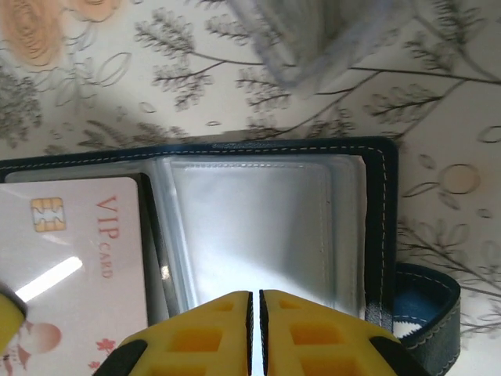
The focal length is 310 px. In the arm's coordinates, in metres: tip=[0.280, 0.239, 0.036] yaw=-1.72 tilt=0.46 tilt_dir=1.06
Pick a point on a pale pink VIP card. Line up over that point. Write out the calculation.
Pale pink VIP card: at (74, 266)
Spot straight below the gripper: (278, 272)
Error right in the image ~ -0.064 m
Error up in the image ~ 0.006 m
Image right, in the arm's axes = (cos(yaw), sin(yaw)) = (cos(-1.72), sin(-1.72)) = (-0.149, -0.989)
Image up, in the arm's axes = (-sin(yaw), cos(yaw)) = (0.989, -0.149)
Move = error right * image right + error up * image up = -0.064 * (-0.149, -0.989) + 0.006 * (0.989, -0.149) = (0.015, 0.062) m
New position = tip + move = (0.280, 0.239) + (0.015, 0.062) = (0.295, 0.301) m
Distance to move = sqrt(0.015**2 + 0.062**2) = 0.064 m
Already lined up (within 0.02 m)? 0.064 >= 0.02, so no
